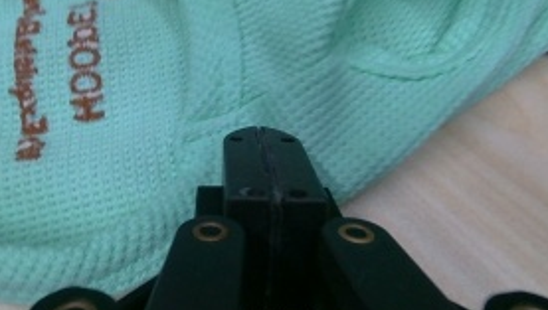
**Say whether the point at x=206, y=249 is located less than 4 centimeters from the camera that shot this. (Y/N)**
N

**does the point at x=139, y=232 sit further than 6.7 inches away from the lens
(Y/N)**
N

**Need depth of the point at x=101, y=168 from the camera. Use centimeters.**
10 centimeters

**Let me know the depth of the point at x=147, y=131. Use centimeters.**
10 centimeters

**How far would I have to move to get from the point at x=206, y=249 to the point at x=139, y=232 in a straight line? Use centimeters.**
3 centimeters

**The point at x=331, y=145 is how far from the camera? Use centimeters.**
10 centimeters

